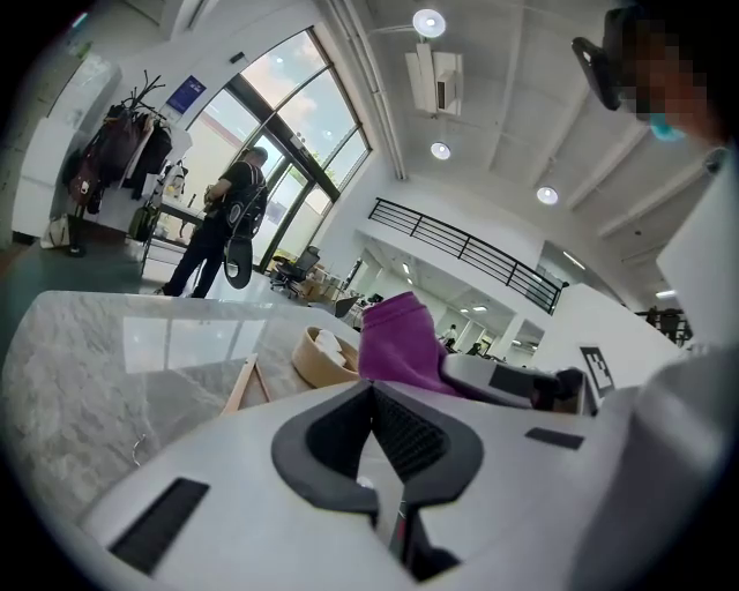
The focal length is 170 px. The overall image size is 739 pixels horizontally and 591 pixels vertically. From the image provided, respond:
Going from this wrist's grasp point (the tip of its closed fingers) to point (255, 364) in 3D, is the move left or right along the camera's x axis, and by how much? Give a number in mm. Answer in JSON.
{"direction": "left", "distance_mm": 266}

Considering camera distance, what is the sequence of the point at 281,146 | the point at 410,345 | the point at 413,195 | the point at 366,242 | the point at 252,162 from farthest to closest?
the point at 366,242 > the point at 413,195 > the point at 281,146 > the point at 252,162 > the point at 410,345

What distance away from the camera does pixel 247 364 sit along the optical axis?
32.0 centimetres

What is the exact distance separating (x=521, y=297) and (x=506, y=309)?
56.0cm

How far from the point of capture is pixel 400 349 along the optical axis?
0.127 meters

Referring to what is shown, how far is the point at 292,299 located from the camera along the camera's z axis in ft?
11.153

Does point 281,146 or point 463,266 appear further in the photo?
point 463,266

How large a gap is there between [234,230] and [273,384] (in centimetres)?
134.3

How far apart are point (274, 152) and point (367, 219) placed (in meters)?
3.404

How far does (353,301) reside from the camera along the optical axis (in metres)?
2.282

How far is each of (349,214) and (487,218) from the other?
416.2 centimetres

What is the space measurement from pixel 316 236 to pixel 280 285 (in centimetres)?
179.4

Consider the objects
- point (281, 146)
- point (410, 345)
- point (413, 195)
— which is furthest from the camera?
point (413, 195)

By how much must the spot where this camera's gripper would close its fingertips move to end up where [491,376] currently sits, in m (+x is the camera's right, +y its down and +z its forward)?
(0.087, 0.010, 0.001)

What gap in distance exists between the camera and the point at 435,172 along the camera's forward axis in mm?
4992

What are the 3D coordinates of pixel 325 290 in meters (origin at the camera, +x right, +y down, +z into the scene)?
(-1.281, -0.127, 5.121)

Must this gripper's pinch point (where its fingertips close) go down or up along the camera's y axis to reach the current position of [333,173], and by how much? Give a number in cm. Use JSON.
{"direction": "up", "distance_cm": 321.5}

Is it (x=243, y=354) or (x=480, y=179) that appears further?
(x=480, y=179)

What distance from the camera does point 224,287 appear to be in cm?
210.6

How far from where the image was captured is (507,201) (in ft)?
13.635

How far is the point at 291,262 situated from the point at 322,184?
2.082m

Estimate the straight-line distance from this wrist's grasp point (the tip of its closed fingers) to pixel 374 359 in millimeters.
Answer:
17

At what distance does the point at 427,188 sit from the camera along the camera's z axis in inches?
199.87

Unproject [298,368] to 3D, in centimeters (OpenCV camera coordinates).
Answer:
(-17.5, 18.8, 40.4)

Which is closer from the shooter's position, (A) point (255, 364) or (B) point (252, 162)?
(A) point (255, 364)

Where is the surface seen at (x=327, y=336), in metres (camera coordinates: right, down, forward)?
(-0.119, 0.124, 0.498)

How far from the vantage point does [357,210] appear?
4.971 meters
